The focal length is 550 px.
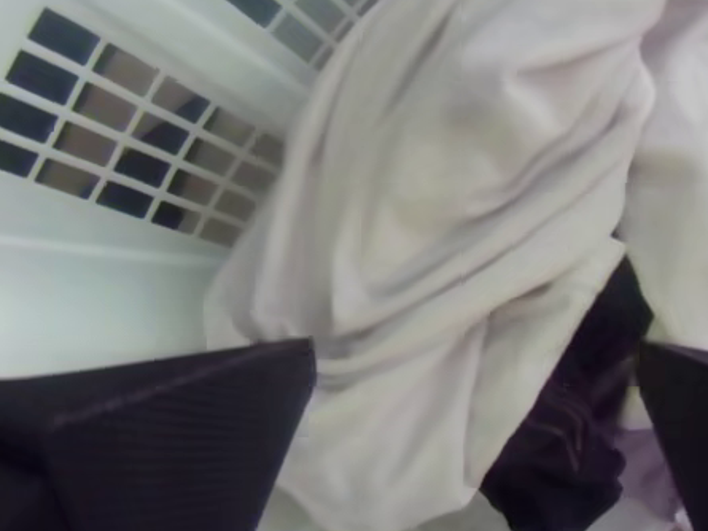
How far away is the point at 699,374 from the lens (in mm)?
77

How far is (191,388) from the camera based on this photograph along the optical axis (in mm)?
77

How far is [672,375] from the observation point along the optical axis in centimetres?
8.8

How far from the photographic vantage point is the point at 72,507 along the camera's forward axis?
54 mm

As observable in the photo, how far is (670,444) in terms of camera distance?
0.283 feet

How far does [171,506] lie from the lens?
74 mm

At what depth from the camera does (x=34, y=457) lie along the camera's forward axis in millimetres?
50

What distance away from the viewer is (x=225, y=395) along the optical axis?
8.5 cm

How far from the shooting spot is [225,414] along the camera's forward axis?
86mm

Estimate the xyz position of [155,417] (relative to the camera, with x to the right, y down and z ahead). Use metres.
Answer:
(-0.028, 0.021, 0.069)
